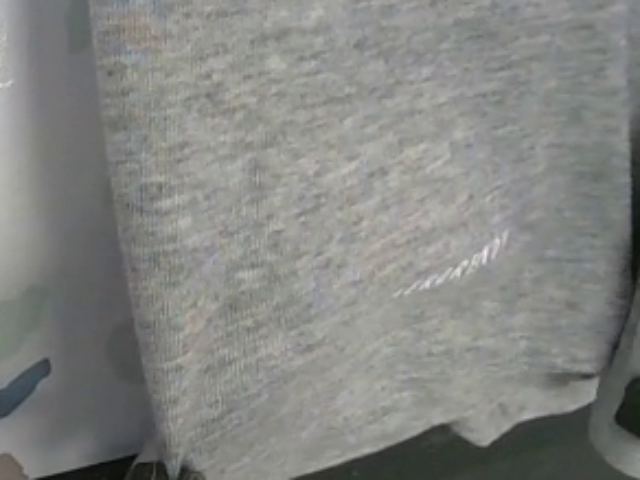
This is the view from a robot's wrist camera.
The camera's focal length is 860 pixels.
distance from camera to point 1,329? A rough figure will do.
151 mm
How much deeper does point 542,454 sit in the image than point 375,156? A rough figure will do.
97 mm
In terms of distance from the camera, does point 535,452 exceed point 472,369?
yes
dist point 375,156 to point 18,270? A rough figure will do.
72 mm
